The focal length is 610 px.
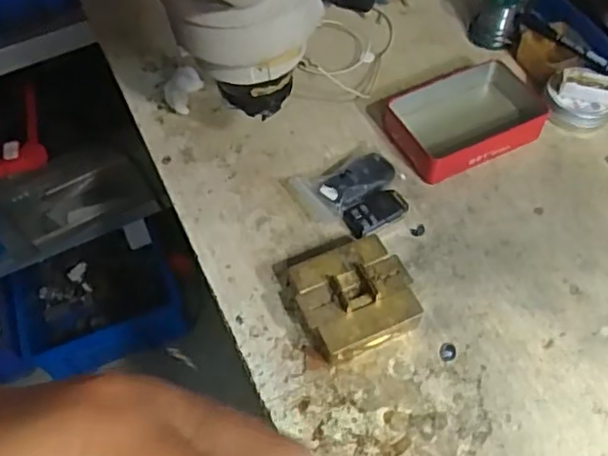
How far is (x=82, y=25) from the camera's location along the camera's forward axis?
0.793m

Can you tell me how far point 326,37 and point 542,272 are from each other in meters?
0.339

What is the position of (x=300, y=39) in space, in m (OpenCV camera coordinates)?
(-0.003, -0.133, 0.432)

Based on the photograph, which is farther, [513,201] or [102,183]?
[102,183]

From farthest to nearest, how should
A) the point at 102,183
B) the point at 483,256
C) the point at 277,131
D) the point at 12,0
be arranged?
1. the point at 102,183
2. the point at 12,0
3. the point at 277,131
4. the point at 483,256

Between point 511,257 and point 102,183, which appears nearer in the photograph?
point 511,257

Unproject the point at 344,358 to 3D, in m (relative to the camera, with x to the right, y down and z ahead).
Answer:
(0.031, 0.100, 0.468)

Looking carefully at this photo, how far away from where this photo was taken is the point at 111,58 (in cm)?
67.2

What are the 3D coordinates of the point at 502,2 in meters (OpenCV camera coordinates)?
(0.198, -0.225, 0.609)

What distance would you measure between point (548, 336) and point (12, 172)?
0.804 m

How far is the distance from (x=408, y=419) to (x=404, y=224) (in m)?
0.168

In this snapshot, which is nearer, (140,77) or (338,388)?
(338,388)

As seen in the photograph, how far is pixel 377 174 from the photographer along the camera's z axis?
542 millimetres

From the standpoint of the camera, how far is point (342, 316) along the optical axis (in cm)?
45.8

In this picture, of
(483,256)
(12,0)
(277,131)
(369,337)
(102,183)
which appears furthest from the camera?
(102,183)

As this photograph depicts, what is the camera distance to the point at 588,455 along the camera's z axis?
422mm

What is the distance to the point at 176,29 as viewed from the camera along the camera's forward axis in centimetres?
41.2

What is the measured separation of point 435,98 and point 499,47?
110 mm

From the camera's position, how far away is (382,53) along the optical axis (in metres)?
0.651

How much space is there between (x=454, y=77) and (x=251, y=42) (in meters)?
0.269

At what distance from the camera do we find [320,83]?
63.3cm

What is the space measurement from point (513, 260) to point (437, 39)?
282 millimetres

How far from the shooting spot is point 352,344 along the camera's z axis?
0.451 m
